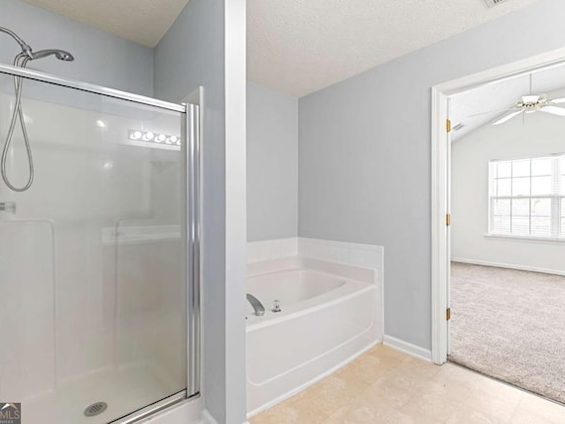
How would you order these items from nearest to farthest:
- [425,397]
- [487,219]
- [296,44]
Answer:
1. [425,397]
2. [296,44]
3. [487,219]

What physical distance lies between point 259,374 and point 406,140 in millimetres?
1990

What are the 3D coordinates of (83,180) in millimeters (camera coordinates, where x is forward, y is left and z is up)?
(1394, 973, 156)

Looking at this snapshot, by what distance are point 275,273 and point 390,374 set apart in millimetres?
1288

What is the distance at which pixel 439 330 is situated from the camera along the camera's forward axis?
7.02ft

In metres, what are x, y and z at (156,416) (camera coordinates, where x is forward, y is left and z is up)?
(1.44, 0.63, -1.03)

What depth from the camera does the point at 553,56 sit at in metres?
1.68

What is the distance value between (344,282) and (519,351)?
4.66ft

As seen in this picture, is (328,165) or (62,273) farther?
(328,165)

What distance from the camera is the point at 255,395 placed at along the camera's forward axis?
1667mm

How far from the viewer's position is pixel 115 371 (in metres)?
1.50

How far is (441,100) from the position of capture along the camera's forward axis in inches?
83.9

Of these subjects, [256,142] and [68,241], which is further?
[256,142]

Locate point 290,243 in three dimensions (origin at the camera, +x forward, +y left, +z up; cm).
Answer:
(322, -8, -35)

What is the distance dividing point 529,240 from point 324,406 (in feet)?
17.4

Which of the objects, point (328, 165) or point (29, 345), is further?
point (328, 165)

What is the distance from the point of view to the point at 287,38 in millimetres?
2101

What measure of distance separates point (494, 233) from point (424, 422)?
5104mm

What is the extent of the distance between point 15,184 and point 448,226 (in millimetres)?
2562

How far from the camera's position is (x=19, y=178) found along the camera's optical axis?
3.88 feet

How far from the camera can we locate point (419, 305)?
7.46 ft

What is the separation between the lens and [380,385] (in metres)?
1.91

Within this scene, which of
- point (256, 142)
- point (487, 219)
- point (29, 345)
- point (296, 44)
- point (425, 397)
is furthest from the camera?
point (487, 219)
